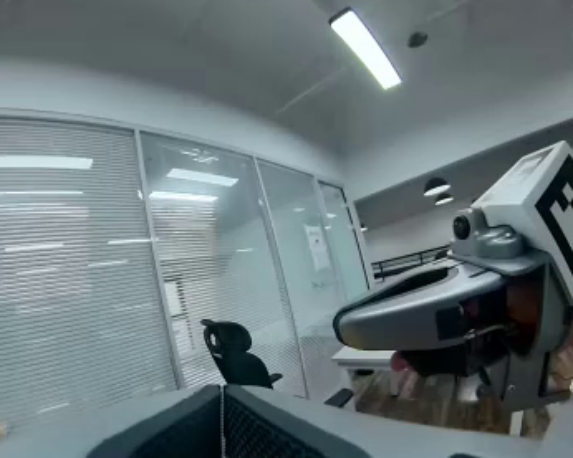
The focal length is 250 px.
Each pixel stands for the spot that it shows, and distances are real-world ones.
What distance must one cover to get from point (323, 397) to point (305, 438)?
2.453 m

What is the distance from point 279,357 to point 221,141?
1773mm

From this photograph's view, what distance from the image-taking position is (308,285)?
2.294 metres

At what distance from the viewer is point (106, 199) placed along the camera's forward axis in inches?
43.36

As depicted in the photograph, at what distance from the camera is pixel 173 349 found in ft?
3.668

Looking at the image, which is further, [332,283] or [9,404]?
[332,283]

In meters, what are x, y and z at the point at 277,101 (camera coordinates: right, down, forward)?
(-0.060, -1.581, 3.024)

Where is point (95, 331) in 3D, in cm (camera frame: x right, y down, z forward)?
(-85.7, 46.2, 85.2)

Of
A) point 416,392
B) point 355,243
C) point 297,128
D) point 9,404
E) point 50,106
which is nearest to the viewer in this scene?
point 9,404

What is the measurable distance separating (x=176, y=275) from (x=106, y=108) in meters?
1.151

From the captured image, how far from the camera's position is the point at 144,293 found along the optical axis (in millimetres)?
1113

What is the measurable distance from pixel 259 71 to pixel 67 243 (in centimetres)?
288.4

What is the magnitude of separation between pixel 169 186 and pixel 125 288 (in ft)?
2.321

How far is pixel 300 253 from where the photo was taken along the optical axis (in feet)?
7.665

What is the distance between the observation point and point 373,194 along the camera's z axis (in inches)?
147.91

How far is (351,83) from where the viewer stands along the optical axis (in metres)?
3.509

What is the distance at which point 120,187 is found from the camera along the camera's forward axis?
1.184 meters

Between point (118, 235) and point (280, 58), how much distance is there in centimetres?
279.4

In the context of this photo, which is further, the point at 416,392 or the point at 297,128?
the point at 297,128

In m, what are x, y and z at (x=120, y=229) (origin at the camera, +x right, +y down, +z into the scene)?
(-0.858, -0.022, 1.115)

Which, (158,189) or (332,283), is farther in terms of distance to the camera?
(332,283)

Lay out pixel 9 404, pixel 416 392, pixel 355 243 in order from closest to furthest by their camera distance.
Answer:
1. pixel 9 404
2. pixel 416 392
3. pixel 355 243

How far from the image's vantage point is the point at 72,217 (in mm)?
927
